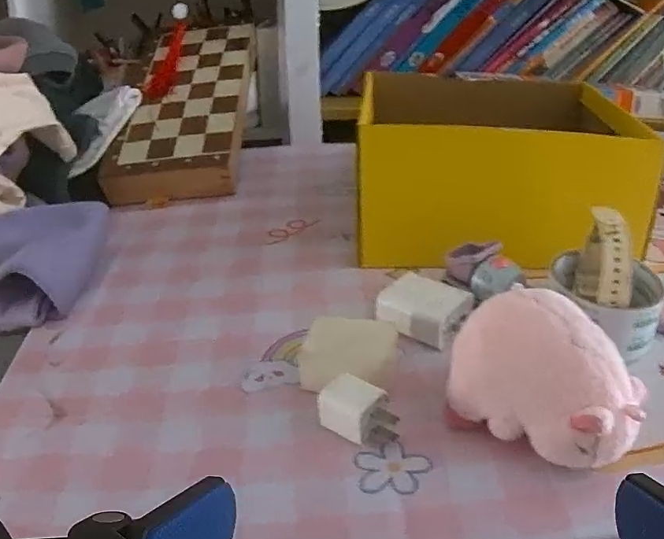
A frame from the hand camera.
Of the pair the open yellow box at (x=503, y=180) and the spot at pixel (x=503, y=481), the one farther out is the open yellow box at (x=503, y=180).
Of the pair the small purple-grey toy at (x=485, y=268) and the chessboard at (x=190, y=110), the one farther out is the chessboard.
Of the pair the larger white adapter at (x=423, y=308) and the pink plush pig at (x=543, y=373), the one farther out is the larger white adapter.
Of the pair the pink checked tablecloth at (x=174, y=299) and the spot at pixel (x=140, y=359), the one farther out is the pink checked tablecloth at (x=174, y=299).
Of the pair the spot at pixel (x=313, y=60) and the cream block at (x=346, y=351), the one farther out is the spot at pixel (x=313, y=60).
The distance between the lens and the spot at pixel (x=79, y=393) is 0.36 m.
